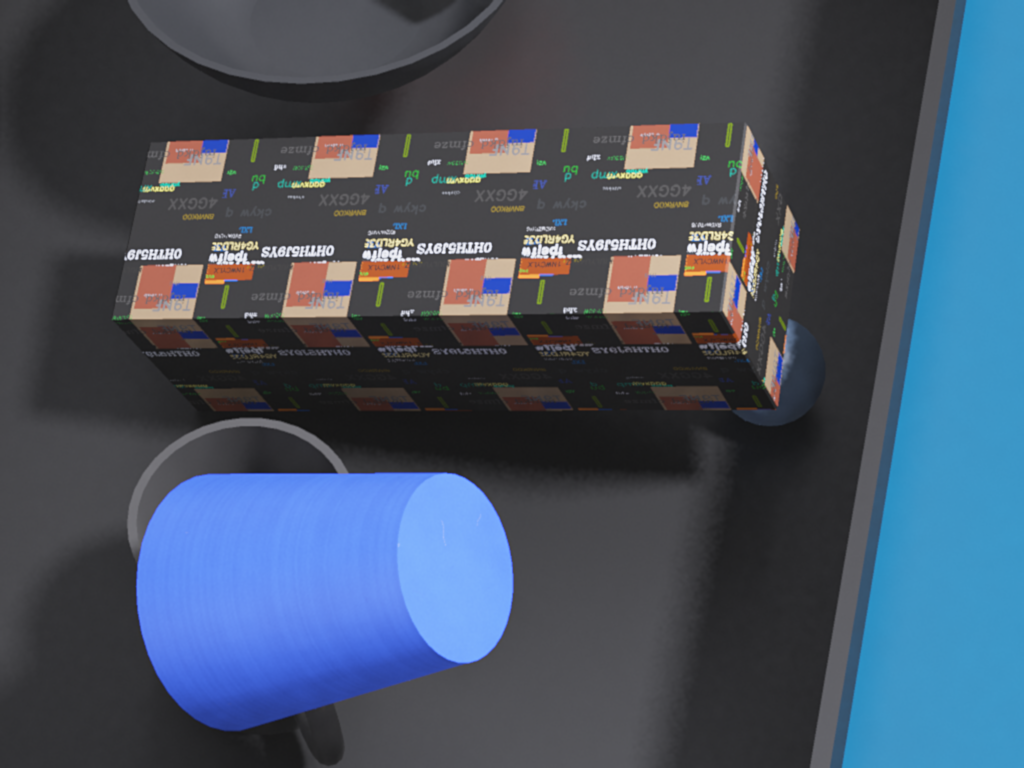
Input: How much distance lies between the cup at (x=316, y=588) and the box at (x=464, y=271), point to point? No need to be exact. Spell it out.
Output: Seventeen centimetres.
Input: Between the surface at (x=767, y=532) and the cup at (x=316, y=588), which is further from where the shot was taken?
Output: The surface at (x=767, y=532).
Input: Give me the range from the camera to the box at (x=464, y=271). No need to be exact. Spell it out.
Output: One hundred six centimetres.
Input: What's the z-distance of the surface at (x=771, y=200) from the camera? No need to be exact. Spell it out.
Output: One hundred eight centimetres.
